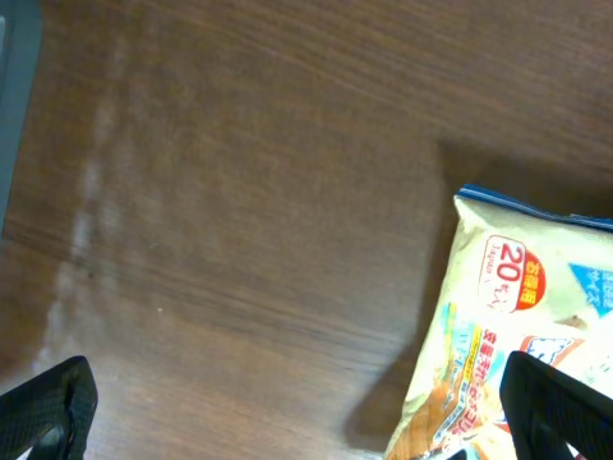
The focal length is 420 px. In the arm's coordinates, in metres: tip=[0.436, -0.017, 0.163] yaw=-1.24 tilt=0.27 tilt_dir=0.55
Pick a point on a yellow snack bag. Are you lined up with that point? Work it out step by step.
Yellow snack bag: at (560, 285)
Going straight down, the gripper lands at: (315, 233)
Offset right in the picture ≈ 0.128 m
Offset up in the picture ≈ -0.015 m
Picture right, in the arm's axes = (cos(yaw), sin(yaw)) = (cos(-1.24), sin(-1.24)) = (0.325, -0.946)
Picture up, in the arm's axes = (-sin(yaw), cos(yaw)) = (0.946, 0.325)
Move = offset right · picture right + offset up · picture up = 0.128 · (0.325, -0.946) + (-0.015) · (0.946, 0.325) = (0.027, -0.126) m
Target = tip + move = (0.436, -0.017) + (0.027, -0.126) = (0.463, -0.143) m
Distance to move = √(0.027² + (-0.126)²) = 0.129 m
Lined up (within 0.02 m)? 0.129 ≥ 0.02, so no
